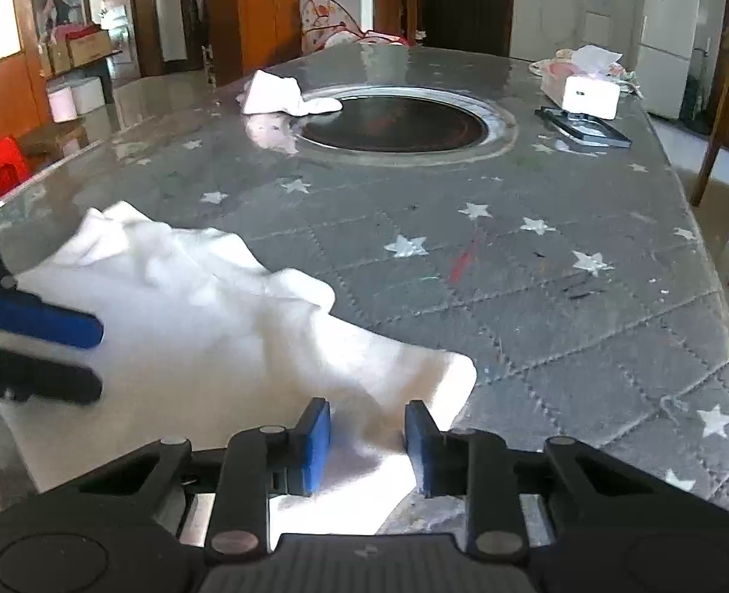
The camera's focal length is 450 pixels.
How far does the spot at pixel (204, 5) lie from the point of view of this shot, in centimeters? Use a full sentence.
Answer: The spot at pixel (204, 5) sits 285.5 centimeters from the camera.
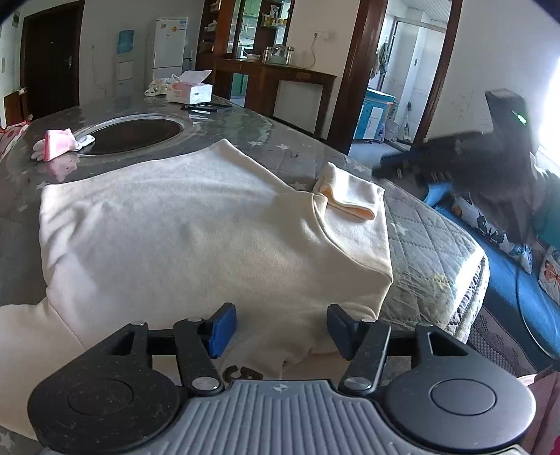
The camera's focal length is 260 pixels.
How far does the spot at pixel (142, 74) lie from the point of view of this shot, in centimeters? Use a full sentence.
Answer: The spot at pixel (142, 74) sits 299.0 centimeters from the camera.
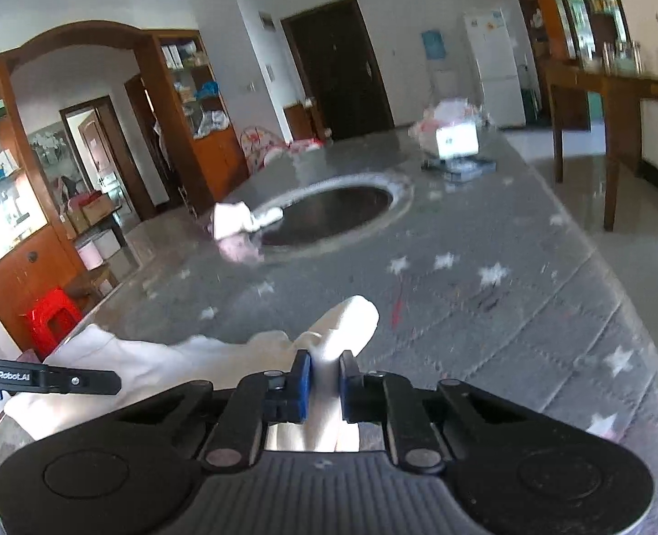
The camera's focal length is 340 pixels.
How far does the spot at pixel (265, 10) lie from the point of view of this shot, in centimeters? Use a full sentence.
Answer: The spot at pixel (265, 10) sits 342.7 centimeters from the camera.
